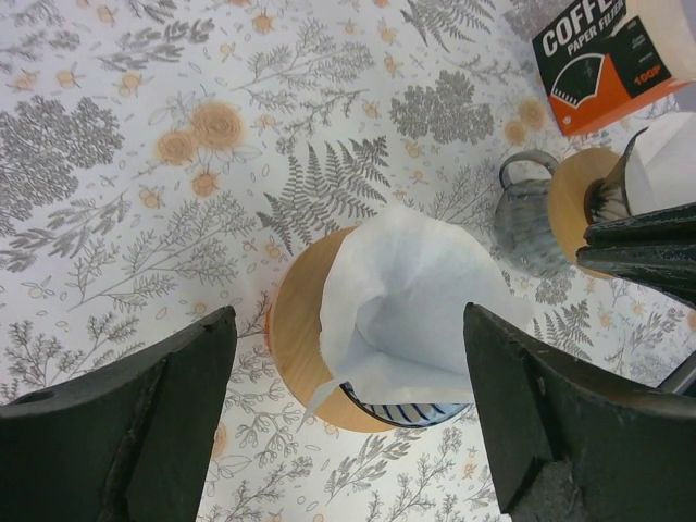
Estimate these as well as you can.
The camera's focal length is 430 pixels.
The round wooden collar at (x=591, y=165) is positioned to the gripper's right.
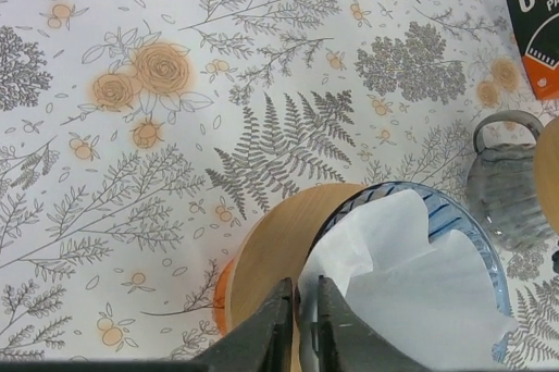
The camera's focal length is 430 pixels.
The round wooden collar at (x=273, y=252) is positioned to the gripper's left.
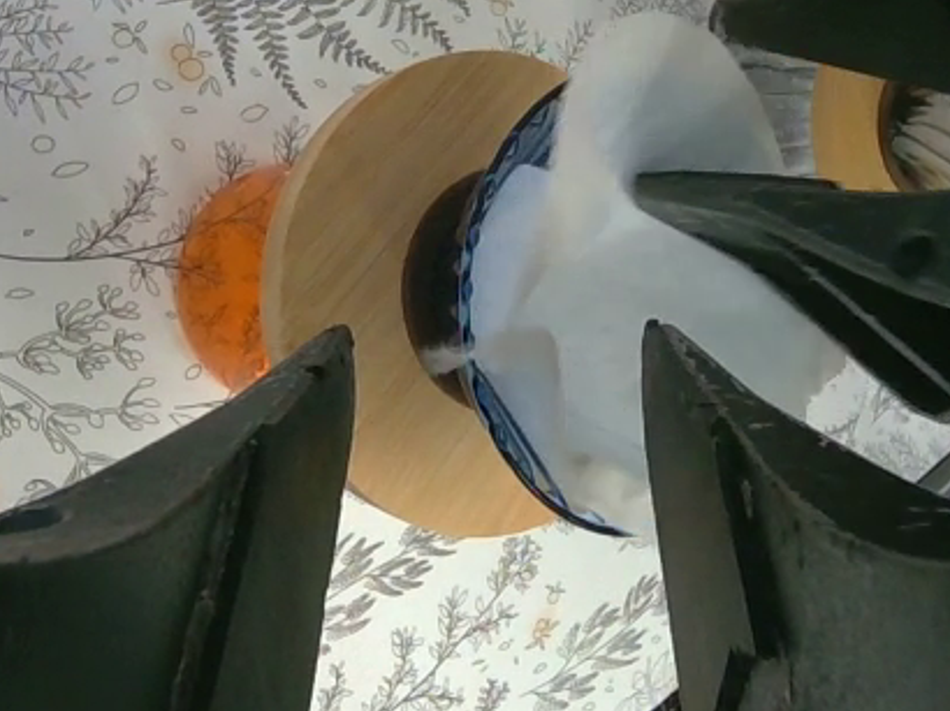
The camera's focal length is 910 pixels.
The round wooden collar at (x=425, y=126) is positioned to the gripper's left.
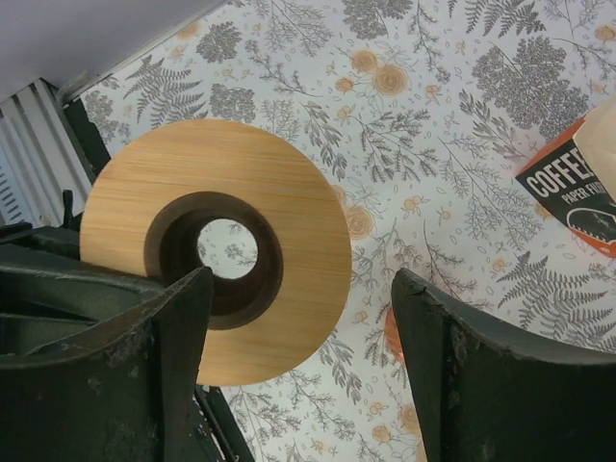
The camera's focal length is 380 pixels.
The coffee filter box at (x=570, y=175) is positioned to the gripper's right.
